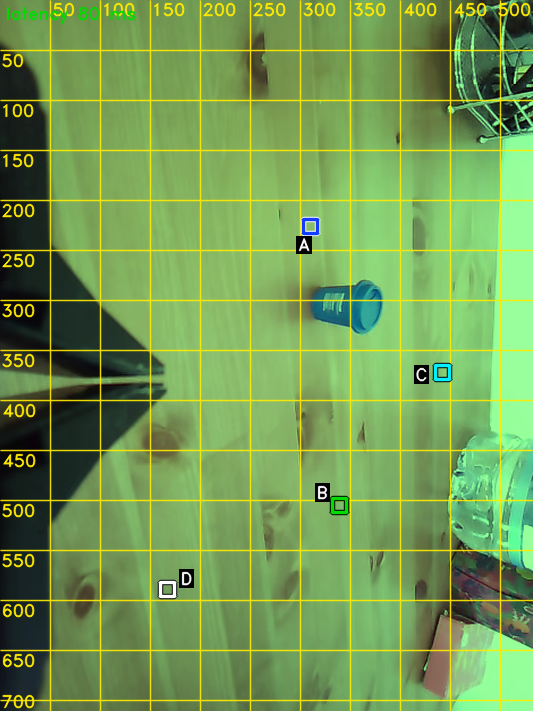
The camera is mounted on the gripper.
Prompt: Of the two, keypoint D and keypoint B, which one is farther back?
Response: keypoint B

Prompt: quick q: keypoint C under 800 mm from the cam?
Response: yes

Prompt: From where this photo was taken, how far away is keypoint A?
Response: 316 mm

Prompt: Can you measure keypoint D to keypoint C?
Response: 303 mm

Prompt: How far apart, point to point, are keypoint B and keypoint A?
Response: 200 mm

